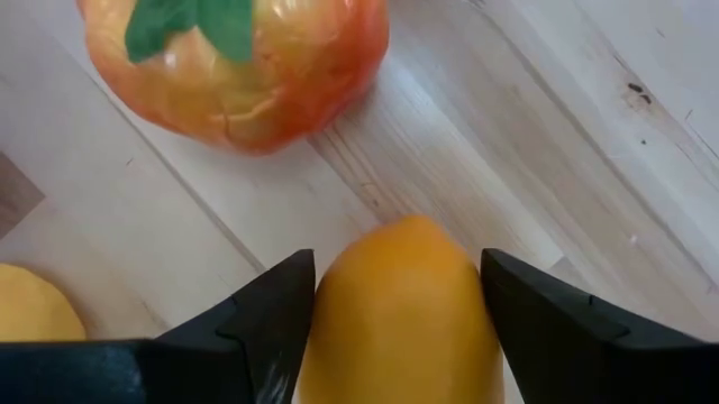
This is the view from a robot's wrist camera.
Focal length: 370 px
<question>Sweeping your gaze from the left side of the picture, which of the orange fruit at (245, 106) or the yellow fruit at (402, 346) would you notice earlier?
1: the orange fruit
2: the yellow fruit</question>
<answer>1: the orange fruit</answer>
<question>Which direction should the orange fruit at (245, 106) be nudged, right or left, to bring it sideways toward the yellow fruit at (402, 346) in the picture?
1: right
2: left</question>
<answer>1: right</answer>
